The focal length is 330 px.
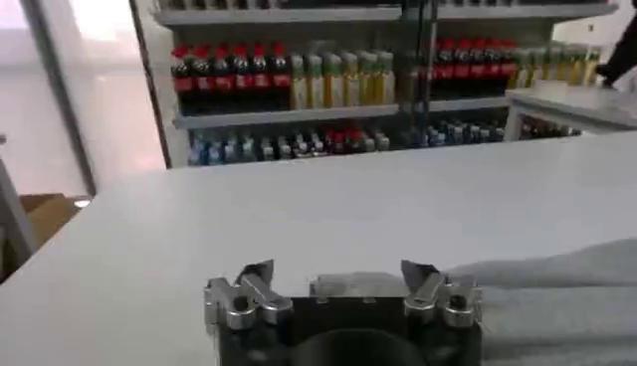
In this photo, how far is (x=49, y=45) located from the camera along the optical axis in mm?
1582

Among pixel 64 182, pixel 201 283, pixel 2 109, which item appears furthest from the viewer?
pixel 64 182

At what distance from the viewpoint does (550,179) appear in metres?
0.49

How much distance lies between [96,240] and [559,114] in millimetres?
1283

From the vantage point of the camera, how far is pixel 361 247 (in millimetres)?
345

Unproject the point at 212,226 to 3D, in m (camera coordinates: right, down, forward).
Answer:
(-0.127, 0.046, 0.388)

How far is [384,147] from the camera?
4.667ft

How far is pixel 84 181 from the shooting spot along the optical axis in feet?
6.11

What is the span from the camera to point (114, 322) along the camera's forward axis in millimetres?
257

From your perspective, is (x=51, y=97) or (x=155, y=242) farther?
(x=51, y=97)

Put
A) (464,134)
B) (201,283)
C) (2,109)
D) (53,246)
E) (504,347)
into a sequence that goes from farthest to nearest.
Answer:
(2,109)
(464,134)
(53,246)
(201,283)
(504,347)

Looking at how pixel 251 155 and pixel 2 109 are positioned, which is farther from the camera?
pixel 2 109

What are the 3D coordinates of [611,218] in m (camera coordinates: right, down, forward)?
(0.348, 0.037, 0.388)

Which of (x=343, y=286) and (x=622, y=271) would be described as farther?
(x=622, y=271)

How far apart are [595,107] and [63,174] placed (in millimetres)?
2424

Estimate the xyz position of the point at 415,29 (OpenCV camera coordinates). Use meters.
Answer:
(0.341, -0.562, 1.163)

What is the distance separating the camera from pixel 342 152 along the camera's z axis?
1391 mm

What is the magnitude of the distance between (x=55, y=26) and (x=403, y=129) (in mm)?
1714

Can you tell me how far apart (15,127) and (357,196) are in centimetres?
209.4

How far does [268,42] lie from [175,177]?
3.699ft

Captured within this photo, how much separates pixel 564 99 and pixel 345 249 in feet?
3.64

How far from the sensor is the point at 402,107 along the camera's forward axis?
133.0 centimetres

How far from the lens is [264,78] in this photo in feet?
4.04
